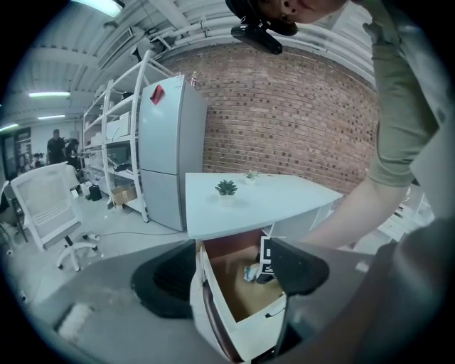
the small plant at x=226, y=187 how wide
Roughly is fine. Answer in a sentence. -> In reality, the small plant at x=226, y=187 is 6 centimetres wide.
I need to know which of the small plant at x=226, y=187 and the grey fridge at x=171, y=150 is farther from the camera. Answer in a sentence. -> Ranking the small plant at x=226, y=187 and the grey fridge at x=171, y=150 by depth, the farther comes out as the grey fridge.
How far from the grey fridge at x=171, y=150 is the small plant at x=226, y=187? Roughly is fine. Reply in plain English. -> Straight-line distance, the small plant at x=226, y=187 to the grey fridge at x=171, y=150: 69 centimetres.
